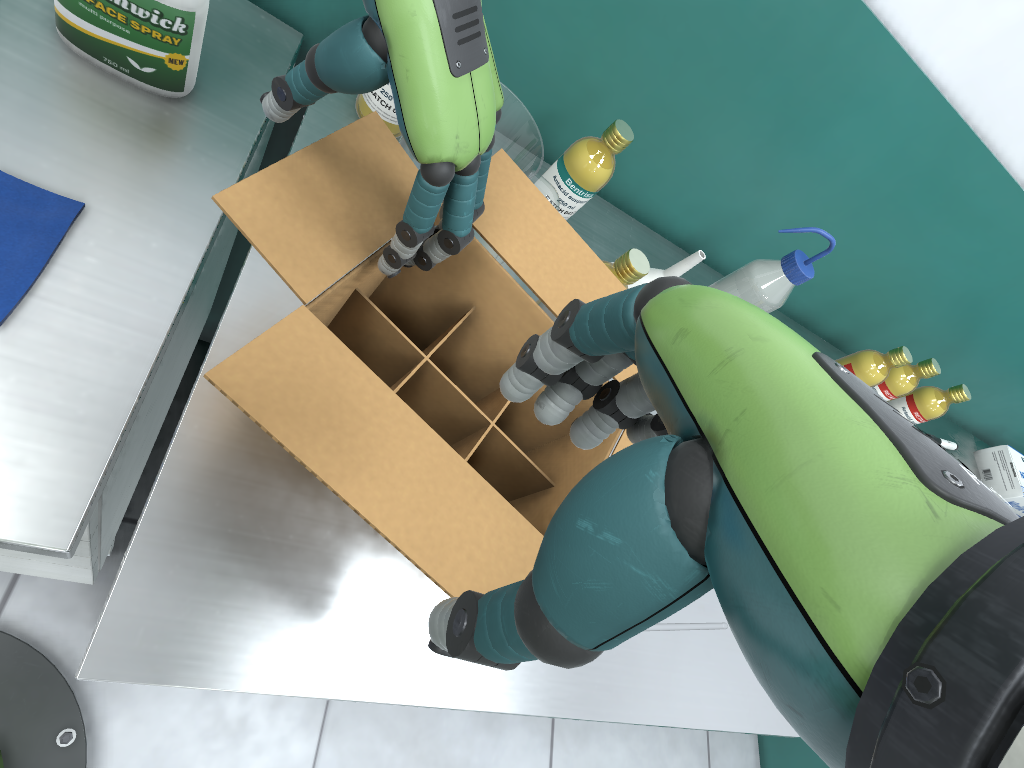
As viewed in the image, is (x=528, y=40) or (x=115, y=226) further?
(x=528, y=40)

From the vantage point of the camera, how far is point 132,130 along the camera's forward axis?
19.46 inches

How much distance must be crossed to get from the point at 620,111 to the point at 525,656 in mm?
700

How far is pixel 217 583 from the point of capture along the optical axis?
0.39m

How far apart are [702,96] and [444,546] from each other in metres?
0.62

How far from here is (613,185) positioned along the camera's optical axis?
0.79 m

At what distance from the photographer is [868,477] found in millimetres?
76

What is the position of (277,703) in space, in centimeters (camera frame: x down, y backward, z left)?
(64.7, -114.5, 47.5)

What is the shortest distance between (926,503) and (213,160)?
0.60m

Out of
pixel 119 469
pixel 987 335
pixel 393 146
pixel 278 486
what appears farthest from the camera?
pixel 987 335

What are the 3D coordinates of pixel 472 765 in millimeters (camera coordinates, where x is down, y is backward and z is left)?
(888, -1317, 92)

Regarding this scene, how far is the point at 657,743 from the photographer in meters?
1.62

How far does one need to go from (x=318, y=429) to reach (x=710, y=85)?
614 millimetres

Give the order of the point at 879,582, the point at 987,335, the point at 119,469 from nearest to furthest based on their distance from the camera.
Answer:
the point at 879,582
the point at 119,469
the point at 987,335

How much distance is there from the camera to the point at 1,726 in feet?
2.93

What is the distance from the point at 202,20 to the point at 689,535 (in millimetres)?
574

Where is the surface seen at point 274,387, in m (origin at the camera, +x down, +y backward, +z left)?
(0.002, -0.280, 0.117)

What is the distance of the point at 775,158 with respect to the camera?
0.73 m

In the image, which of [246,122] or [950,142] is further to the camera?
[950,142]

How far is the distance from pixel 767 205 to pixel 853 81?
189 mm

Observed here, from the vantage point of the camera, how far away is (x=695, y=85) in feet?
2.15

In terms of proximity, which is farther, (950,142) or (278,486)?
(950,142)

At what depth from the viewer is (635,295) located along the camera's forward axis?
147 millimetres
